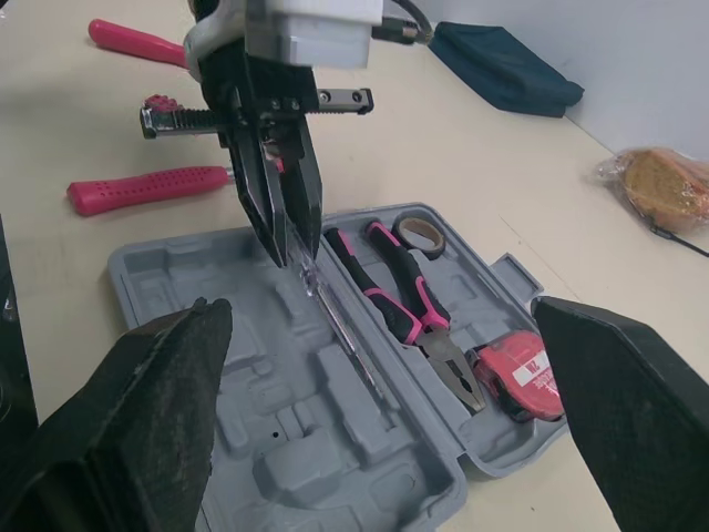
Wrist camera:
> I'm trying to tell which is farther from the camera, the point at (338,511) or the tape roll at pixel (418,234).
the tape roll at pixel (418,234)
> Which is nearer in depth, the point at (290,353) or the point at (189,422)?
the point at (189,422)
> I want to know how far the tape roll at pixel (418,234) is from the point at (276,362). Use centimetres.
approx. 16.6 cm
